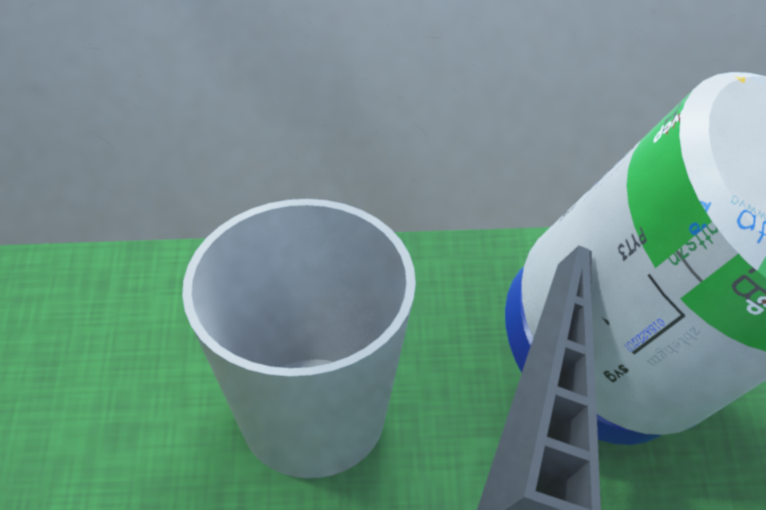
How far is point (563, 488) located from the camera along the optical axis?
364mm

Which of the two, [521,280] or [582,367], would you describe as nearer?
[582,367]

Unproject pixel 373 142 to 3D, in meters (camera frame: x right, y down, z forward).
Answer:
(-0.007, -0.077, 0.864)

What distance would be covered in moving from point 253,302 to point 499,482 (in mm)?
153

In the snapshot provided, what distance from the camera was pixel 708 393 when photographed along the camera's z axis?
1.368 feet

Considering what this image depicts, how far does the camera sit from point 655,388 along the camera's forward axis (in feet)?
1.37

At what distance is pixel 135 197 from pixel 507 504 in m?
0.60

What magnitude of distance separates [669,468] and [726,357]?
0.10 m

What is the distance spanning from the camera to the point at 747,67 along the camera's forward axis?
824 mm

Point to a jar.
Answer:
(669, 266)

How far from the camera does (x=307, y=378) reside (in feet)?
1.35

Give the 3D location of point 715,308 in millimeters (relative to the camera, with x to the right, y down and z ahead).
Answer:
(101, 16, 383)

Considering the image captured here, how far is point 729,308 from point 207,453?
211mm

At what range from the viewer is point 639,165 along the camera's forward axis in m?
0.40

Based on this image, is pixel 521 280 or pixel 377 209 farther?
pixel 377 209

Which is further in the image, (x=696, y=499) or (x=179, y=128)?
(x=179, y=128)

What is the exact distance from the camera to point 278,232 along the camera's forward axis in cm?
46.8

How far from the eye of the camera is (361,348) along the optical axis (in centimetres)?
49.7
